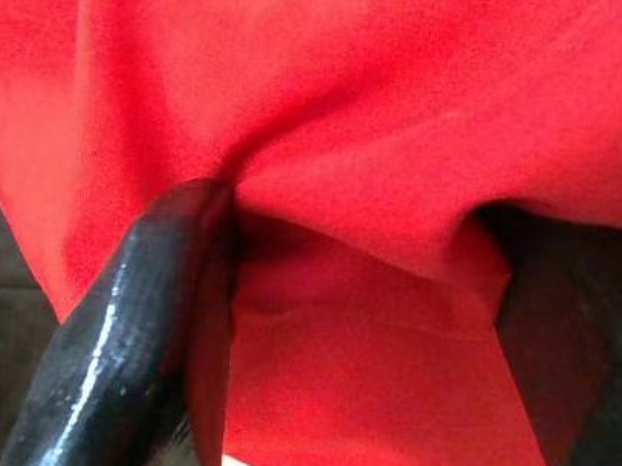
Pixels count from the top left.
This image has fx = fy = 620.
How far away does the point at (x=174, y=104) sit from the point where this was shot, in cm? 9.6 centimetres
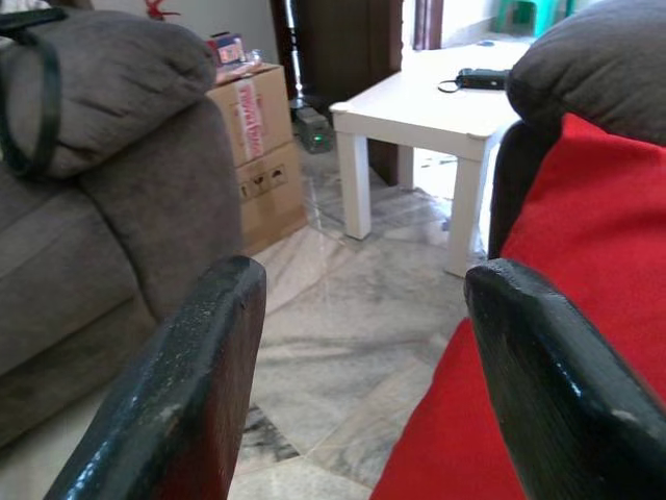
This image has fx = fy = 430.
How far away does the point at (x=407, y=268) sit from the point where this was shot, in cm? 100.3 centimetres
